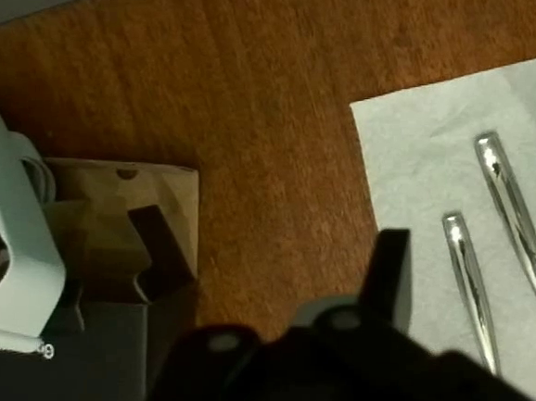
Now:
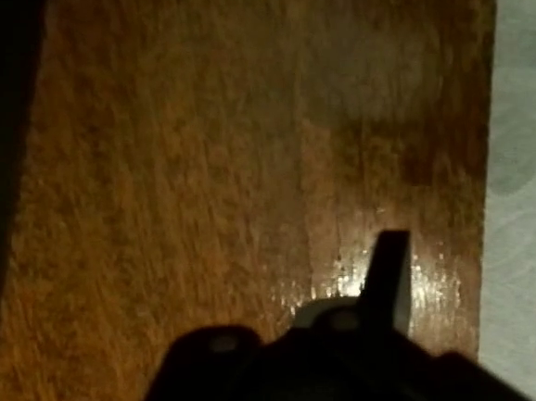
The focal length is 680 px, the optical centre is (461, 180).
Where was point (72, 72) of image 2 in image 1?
hidden
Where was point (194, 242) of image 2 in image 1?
out of view
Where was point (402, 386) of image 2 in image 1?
on the gripper
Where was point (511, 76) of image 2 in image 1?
hidden
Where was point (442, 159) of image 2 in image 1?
hidden
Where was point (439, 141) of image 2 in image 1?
hidden
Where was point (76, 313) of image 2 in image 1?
out of view
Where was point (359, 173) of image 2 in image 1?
hidden
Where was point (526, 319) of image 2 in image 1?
out of view
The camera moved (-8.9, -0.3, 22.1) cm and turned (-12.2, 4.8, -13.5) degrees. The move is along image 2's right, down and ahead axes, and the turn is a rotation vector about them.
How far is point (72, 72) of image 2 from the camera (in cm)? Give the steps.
Match in image 1: hidden, so can't triangulate
Estimated depth ~ 18.5 cm
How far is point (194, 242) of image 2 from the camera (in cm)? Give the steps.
Match in image 1: out of view, so can't triangulate
Estimated depth ~ 19.8 cm
